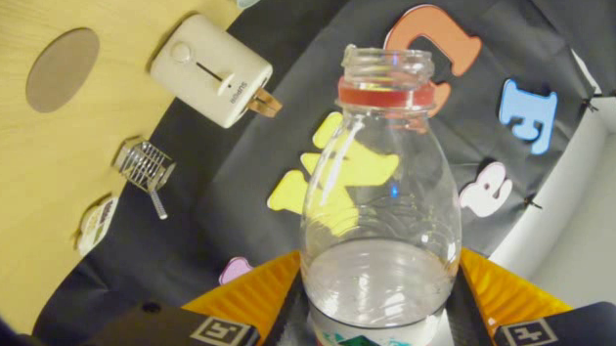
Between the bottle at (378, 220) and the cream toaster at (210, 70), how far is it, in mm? 386 millimeters
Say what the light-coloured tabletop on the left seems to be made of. Wood or wood-look laminate
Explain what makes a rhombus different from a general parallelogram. A rhombus has four sides of equal length, while a general parallelogram only needs opposite sides to be equal.
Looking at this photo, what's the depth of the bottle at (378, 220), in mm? 96 millimeters
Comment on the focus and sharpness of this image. Slightly soft and grainy
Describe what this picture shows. A gripper with orange and black fingers holds a clear bottle above a black surface scattered with colourful letters, beside a pale wooden surface with a small toy toaster and other small items.
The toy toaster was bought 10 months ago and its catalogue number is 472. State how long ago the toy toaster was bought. 10 months ago
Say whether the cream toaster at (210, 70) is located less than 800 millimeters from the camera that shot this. yep
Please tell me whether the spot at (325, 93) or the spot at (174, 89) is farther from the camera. the spot at (325, 93)
